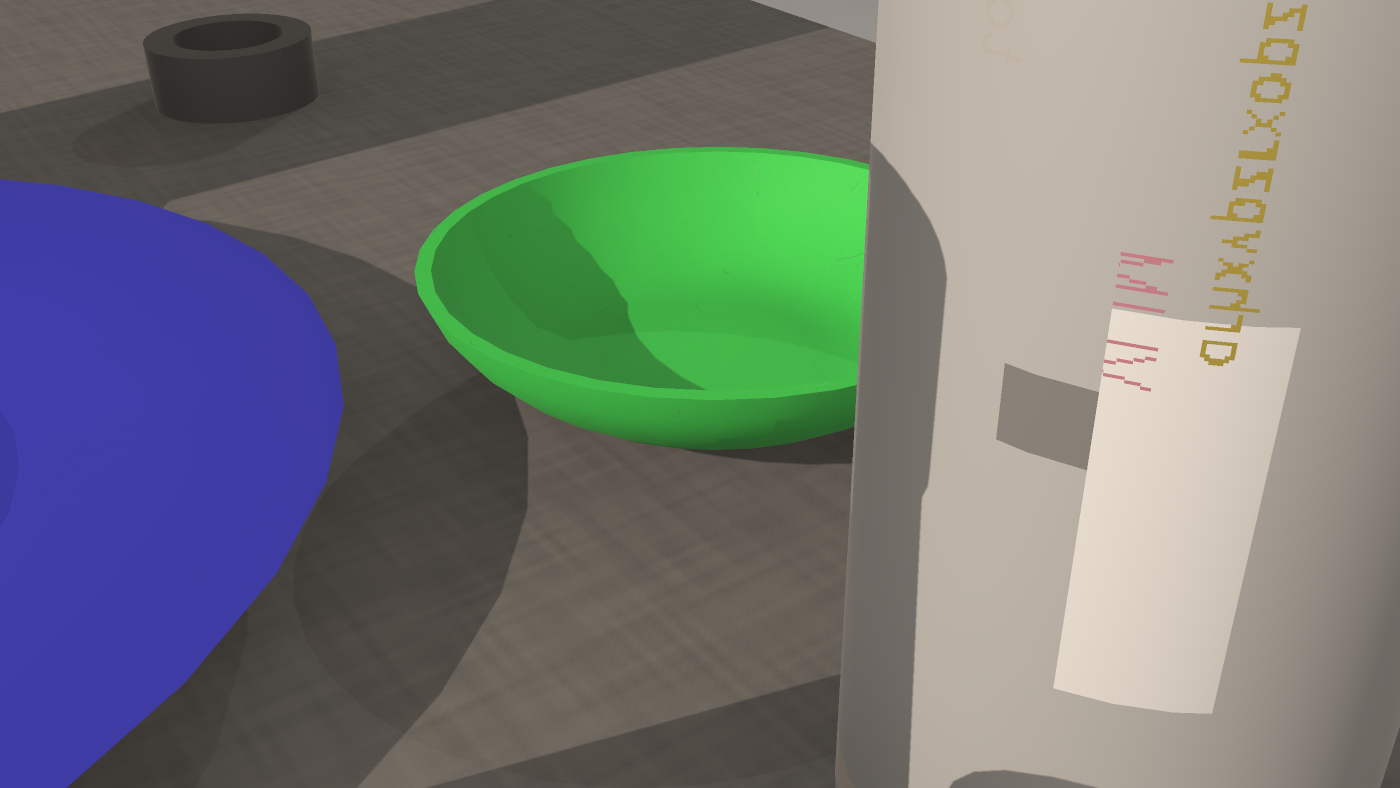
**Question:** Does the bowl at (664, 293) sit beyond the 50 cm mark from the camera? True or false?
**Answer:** false

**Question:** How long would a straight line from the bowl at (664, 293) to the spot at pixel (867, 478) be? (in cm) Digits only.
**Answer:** 16.3

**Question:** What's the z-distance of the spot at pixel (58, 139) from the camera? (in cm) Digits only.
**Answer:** 40.1

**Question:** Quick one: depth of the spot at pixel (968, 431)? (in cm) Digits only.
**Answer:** 12.6

